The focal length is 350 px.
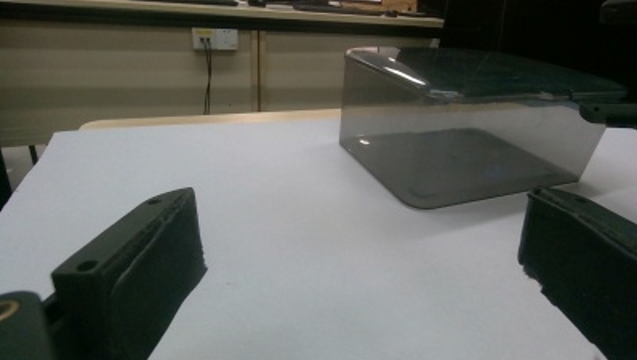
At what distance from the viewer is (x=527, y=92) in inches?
10.27

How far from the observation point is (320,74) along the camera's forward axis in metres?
1.617

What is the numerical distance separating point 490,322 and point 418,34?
1.365 meters

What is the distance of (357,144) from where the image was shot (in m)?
0.352

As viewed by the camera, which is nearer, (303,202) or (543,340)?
(543,340)

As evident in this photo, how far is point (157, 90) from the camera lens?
1.366 metres

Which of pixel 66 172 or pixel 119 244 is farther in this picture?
pixel 66 172

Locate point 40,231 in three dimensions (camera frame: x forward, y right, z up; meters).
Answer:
(0.231, -0.184, -0.034)

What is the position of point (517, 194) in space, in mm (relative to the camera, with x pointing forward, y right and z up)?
(321, 187, -14)

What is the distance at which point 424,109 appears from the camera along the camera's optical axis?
252mm

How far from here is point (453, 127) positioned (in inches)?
9.85

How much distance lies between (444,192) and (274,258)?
0.149 metres

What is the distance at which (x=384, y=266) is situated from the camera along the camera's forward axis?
223 millimetres

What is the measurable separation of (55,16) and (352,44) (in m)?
1.125

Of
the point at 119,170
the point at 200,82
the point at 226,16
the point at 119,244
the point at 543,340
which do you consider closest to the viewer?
the point at 119,244

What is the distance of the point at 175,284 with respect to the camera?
7.8cm

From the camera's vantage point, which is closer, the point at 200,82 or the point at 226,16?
the point at 226,16

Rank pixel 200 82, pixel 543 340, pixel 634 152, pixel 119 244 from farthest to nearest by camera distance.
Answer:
pixel 200 82 → pixel 634 152 → pixel 543 340 → pixel 119 244

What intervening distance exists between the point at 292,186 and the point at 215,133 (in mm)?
144

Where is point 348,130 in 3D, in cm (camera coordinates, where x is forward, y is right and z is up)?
(36.8, 3.2, 5.3)

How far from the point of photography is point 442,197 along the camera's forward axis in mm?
284

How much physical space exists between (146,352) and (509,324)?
0.625 feet

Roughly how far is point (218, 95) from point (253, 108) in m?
0.167
